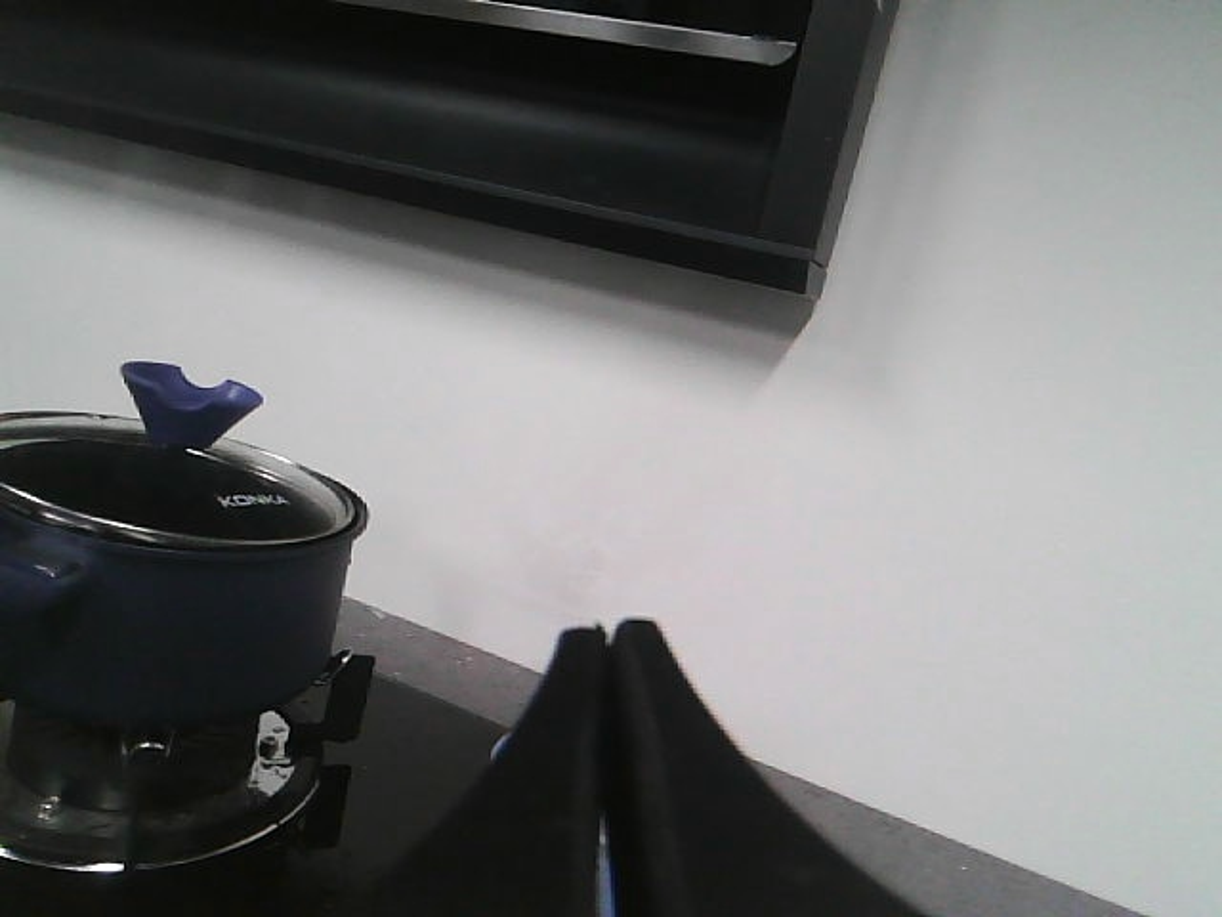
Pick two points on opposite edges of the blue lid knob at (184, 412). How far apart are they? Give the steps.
True span: about 3.0 cm
Endpoints: (175, 447), (192, 384)
Span in pixels = sqrt((192 - 175)^2 + (447 - 384)^2) = 65 px
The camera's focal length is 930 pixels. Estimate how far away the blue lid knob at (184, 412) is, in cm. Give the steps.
Depth = focal length * true span / span in pixels = 930 * 3.0 / 65 = 42.9 cm
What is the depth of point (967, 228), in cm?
56.1
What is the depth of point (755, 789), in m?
0.07
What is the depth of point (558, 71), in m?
0.62
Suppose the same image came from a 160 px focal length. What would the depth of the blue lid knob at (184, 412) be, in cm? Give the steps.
Depth = focal length * true span / span in pixels = 160 * 3.0 / 65 = 7.4 cm
